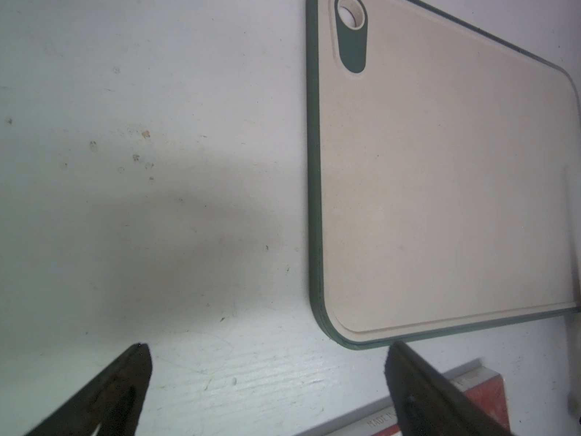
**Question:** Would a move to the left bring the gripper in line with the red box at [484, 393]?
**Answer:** No.

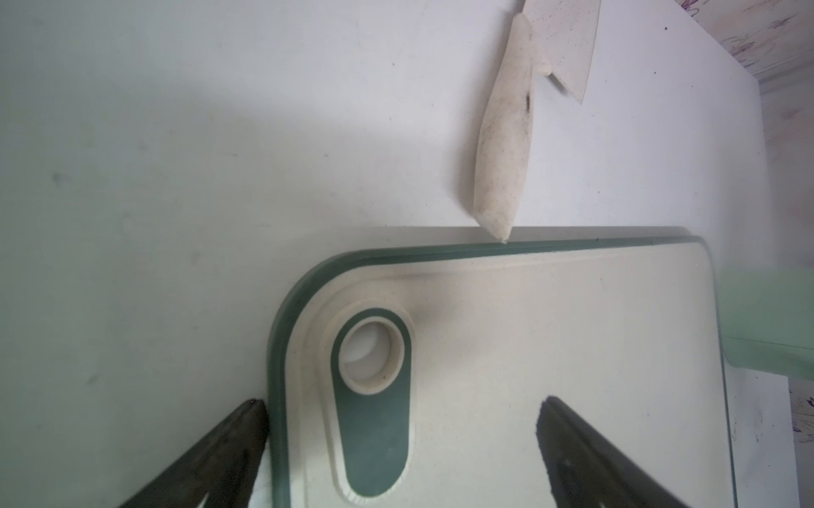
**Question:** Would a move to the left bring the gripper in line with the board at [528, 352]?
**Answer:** No.

